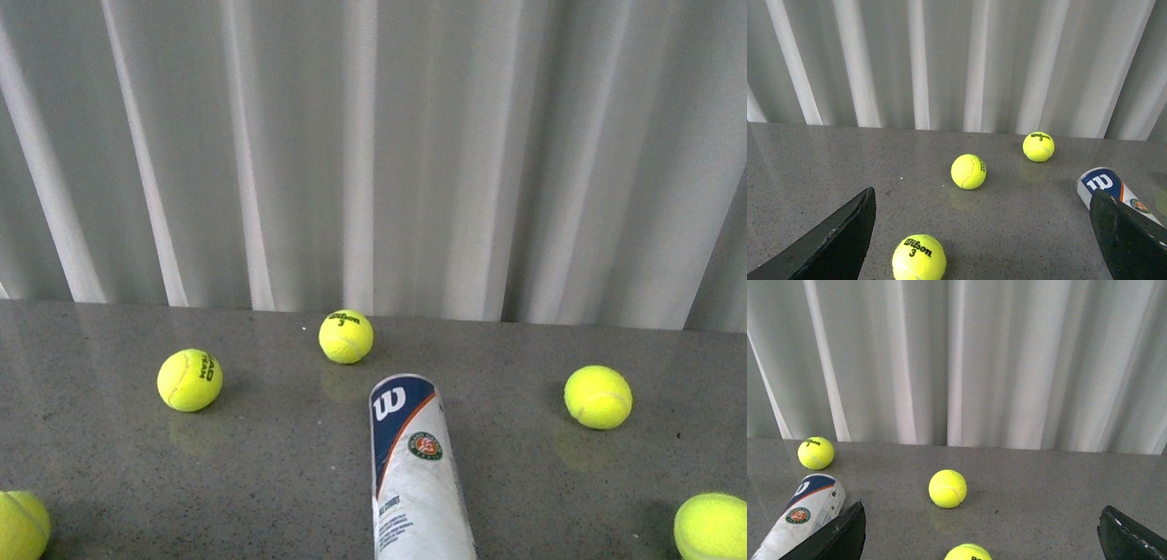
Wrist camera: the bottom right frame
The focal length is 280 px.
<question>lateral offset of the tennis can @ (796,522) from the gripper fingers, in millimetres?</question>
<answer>The sideways correction needed to align the end effector with the tennis can @ (796,522) is 222 millimetres to the left.</answer>
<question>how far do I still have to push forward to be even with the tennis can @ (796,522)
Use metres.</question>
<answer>Depth-wise, along the approach, the tennis can @ (796,522) lies in front of the fingers by 0.198 metres.</answer>
